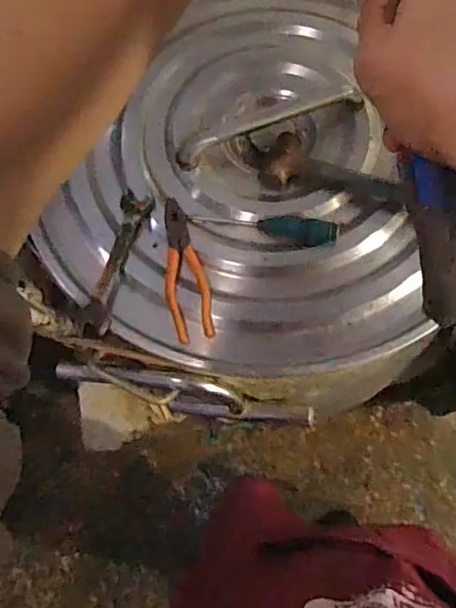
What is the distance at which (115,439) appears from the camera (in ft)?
4.118

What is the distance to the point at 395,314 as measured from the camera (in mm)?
676

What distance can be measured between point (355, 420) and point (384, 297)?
117.0 centimetres

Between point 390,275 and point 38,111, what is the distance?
553mm

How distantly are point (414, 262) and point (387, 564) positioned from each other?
0.356 meters

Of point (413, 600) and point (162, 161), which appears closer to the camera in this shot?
point (413, 600)

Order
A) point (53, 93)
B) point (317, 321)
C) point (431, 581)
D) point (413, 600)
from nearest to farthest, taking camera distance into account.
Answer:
point (53, 93), point (413, 600), point (431, 581), point (317, 321)

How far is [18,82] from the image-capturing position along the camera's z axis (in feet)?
0.700

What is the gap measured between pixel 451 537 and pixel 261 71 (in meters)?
1.493

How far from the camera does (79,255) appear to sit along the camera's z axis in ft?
2.344

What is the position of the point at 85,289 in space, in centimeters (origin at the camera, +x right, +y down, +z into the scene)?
(-17.3, -2.2, 69.3)

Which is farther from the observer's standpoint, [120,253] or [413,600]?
[120,253]

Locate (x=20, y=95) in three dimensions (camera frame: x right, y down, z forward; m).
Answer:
(-0.080, -0.082, 0.215)

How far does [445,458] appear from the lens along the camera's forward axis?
5.476 ft

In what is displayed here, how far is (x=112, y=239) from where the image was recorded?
0.728m

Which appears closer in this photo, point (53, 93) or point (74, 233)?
point (53, 93)

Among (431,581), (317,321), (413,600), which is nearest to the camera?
(413,600)

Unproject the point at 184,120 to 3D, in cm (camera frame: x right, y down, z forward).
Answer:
(-6.2, -26.6, 77.8)

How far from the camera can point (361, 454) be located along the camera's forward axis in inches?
69.11

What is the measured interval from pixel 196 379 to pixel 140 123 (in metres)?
0.366

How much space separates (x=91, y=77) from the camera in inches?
9.11

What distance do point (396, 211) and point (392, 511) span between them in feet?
4.256

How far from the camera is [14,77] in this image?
0.696 feet
